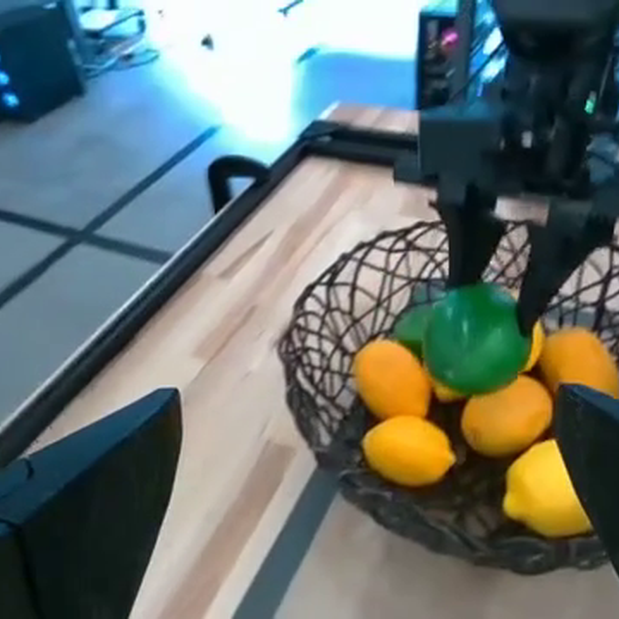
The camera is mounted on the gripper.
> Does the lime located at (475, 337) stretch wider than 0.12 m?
no
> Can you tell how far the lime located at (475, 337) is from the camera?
0.345 m
